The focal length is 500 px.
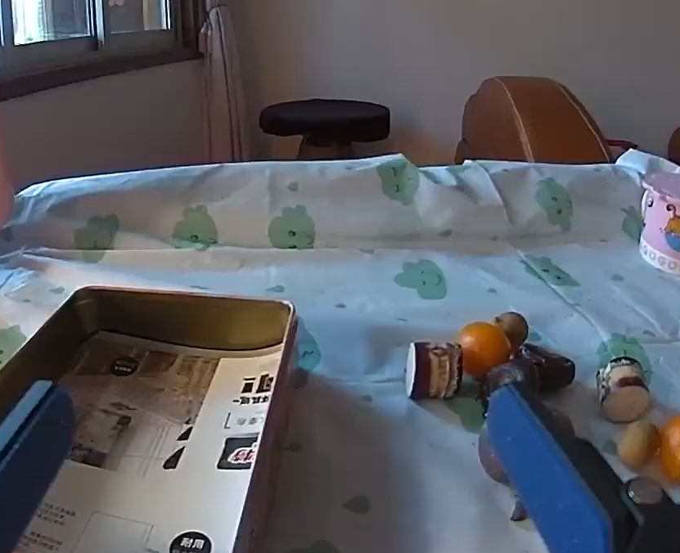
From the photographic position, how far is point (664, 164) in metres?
0.563

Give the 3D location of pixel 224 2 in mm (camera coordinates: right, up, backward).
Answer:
(-531, 1325, -2110)

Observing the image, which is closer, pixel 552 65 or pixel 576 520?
pixel 576 520

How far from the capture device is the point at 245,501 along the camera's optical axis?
0.169m

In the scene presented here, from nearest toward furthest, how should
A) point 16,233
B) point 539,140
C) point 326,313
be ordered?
point 326,313
point 16,233
point 539,140

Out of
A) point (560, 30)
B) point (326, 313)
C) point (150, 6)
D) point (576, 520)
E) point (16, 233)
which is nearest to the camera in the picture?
point (576, 520)

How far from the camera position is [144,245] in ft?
1.423

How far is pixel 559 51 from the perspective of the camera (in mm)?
2190

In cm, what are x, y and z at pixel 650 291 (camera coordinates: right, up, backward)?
(29.5, -1.9, -40.8)

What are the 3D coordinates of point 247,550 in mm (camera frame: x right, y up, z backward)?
(-32, -104, -166)

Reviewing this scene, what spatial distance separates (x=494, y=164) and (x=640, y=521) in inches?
20.52

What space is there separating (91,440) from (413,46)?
248.4 cm

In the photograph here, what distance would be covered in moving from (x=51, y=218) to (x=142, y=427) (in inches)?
11.34

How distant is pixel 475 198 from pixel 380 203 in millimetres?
101

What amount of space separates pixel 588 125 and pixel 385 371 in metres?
1.323

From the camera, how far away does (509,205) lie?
50.1 centimetres

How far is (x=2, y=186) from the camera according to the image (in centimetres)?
37.0

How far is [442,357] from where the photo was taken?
28.0cm

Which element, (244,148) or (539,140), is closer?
(539,140)

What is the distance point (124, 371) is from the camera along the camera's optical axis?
297 mm

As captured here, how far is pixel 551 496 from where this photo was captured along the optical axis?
3.18 inches

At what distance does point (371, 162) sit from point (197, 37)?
2.062 m

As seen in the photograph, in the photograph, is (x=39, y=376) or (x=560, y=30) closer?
(x=39, y=376)
